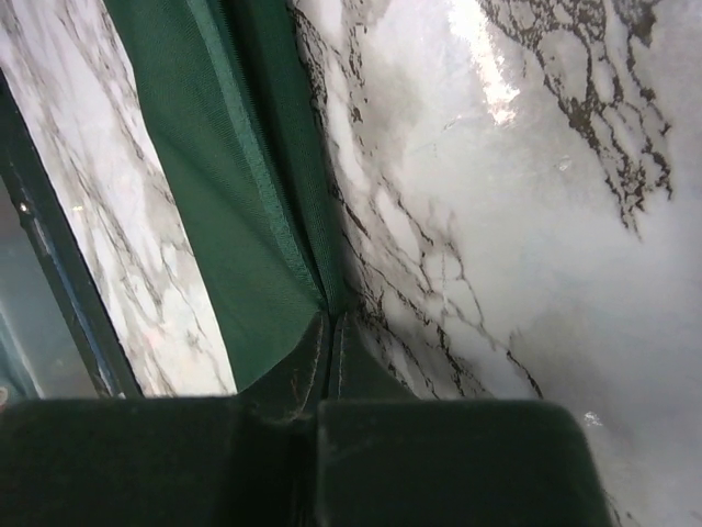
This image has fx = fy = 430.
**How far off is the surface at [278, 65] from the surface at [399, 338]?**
Around 9.4 centimetres.

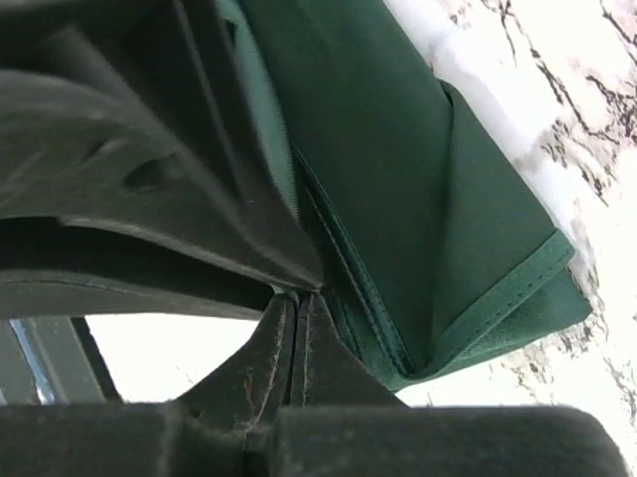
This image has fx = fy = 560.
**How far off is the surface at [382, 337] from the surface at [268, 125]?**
Around 6.8 centimetres.

